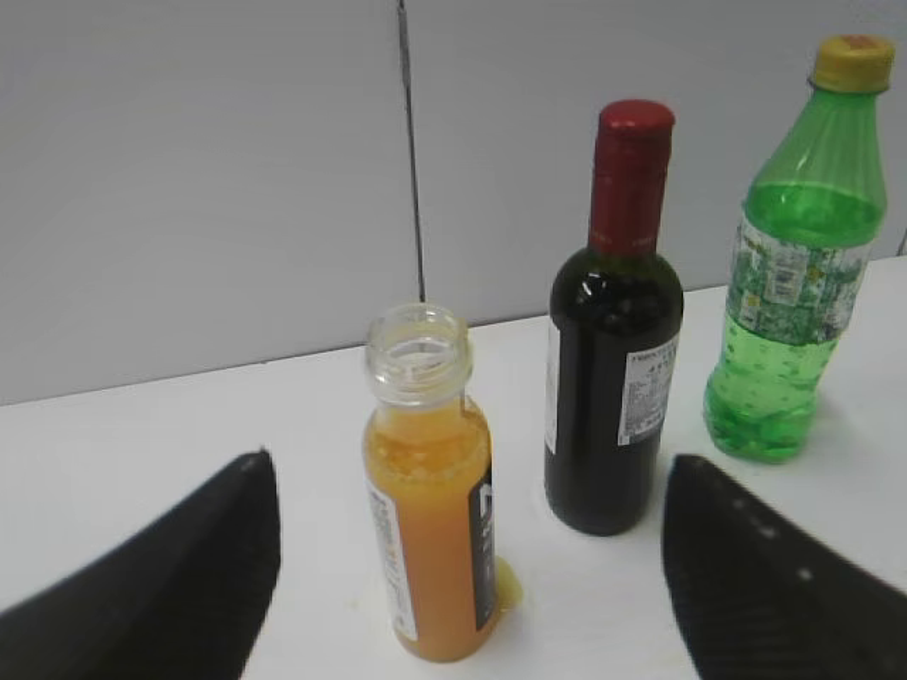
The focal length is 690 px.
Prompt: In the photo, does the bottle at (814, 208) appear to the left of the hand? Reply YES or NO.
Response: NO

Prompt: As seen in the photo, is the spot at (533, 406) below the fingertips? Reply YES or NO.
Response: NO.

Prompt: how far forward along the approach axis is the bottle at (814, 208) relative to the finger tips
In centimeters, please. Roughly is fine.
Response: Around 22 cm to go.

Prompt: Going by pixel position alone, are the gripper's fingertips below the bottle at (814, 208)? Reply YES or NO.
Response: YES.

